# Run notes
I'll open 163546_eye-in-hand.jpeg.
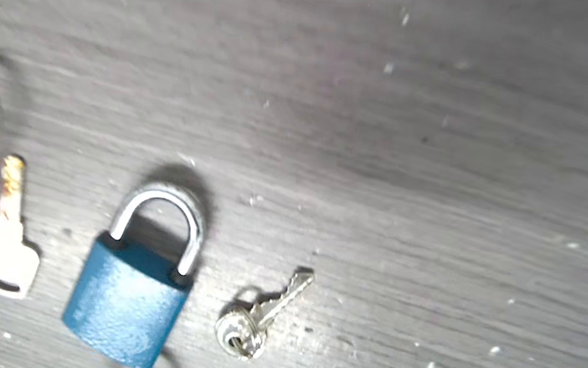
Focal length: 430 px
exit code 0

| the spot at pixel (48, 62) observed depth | 14.0 cm |
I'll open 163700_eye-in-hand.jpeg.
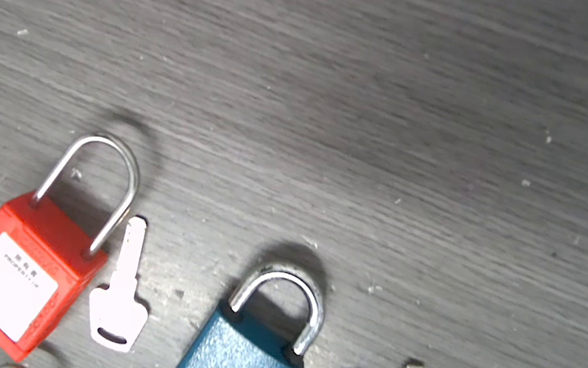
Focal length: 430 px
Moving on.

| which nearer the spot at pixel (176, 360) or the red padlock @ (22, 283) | the red padlock @ (22, 283) |
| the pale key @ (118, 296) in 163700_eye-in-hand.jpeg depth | 16.9 cm |
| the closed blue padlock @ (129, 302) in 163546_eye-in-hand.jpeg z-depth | 14.6 cm |
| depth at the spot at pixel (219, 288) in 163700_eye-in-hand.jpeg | 16.7 cm |
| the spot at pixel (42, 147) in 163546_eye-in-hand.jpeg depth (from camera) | 14.8 cm |
